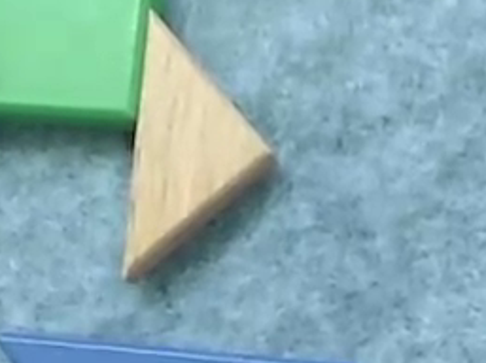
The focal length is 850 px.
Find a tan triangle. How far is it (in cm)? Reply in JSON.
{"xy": [201, 152], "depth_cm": 14.9}
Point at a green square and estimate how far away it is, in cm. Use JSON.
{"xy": [57, 0], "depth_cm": 15.4}
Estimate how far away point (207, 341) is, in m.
0.156
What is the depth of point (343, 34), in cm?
15.7
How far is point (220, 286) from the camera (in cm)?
15.6
